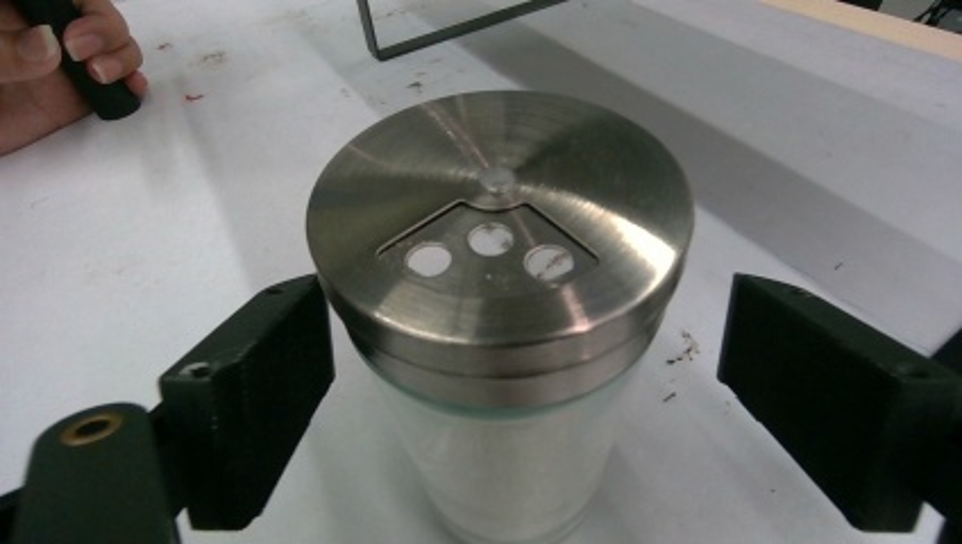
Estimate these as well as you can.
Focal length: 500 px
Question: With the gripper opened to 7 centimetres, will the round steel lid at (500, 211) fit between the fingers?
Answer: Yes.

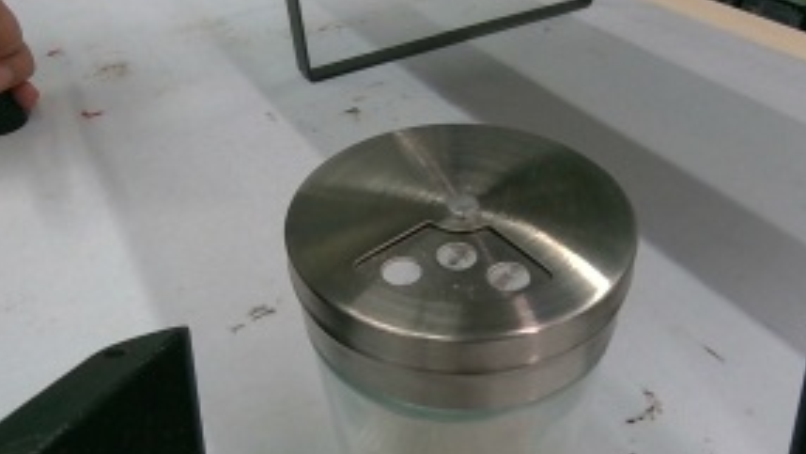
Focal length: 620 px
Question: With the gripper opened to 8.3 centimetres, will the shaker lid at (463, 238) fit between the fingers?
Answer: Yes.

